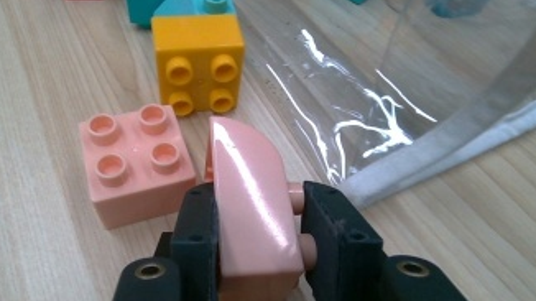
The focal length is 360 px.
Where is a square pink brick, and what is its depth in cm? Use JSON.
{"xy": [134, 162], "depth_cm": 11.2}
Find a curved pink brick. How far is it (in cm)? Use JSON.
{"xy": [254, 211], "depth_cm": 8.6}
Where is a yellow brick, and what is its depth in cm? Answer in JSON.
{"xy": [201, 63], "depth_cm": 12.8}
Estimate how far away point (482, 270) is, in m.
0.123
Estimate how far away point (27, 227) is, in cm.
11.8
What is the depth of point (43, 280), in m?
0.110
